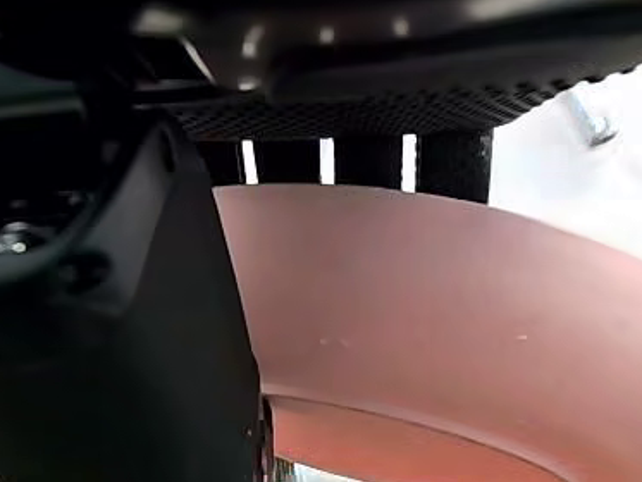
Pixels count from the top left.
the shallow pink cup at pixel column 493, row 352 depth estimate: 84 millimeters.
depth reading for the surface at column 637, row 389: 91 millimeters.
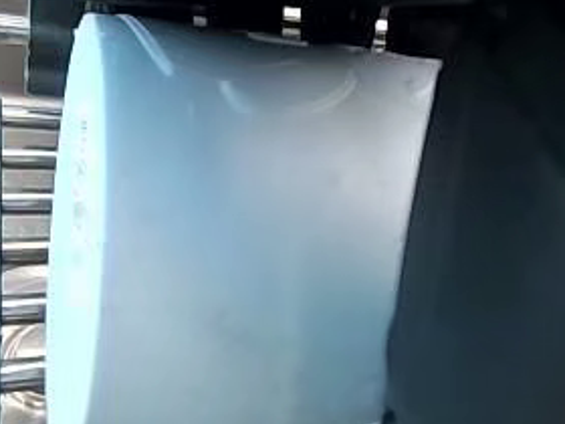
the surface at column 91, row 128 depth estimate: 74 millimeters.
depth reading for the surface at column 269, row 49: 80 millimeters.
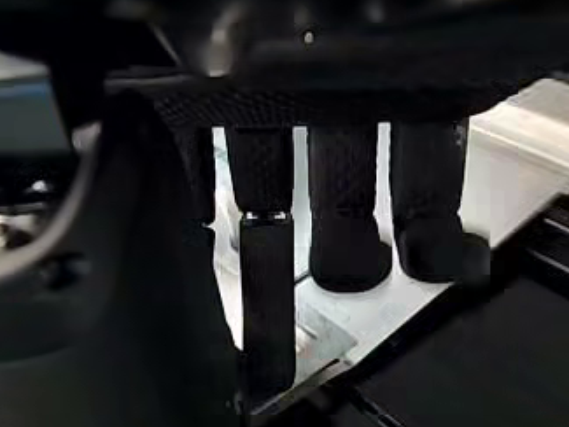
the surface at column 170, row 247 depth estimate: 62 millimeters.
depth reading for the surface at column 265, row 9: 52 millimeters.
